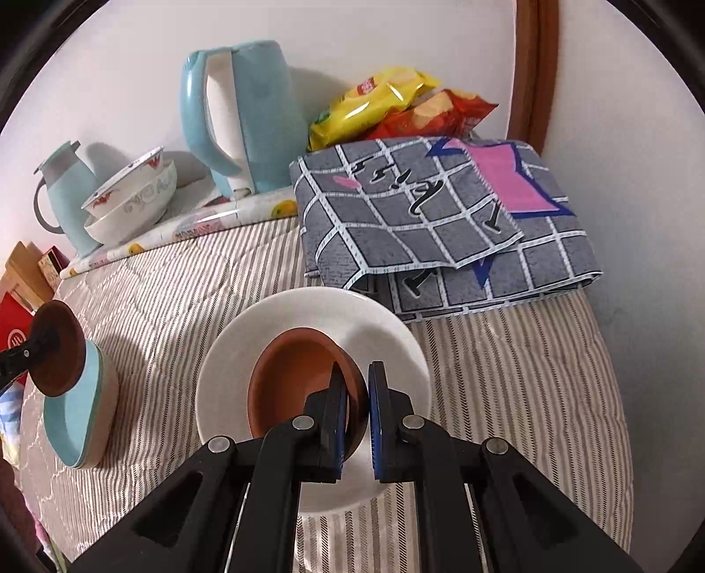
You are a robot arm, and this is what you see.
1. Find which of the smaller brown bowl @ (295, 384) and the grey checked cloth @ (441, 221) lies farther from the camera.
the grey checked cloth
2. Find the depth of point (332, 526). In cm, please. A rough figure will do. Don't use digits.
twelve centimetres
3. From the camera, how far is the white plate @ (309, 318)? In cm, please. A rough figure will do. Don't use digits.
sixteen centimetres
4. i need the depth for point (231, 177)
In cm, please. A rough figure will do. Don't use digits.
twenty-seven centimetres
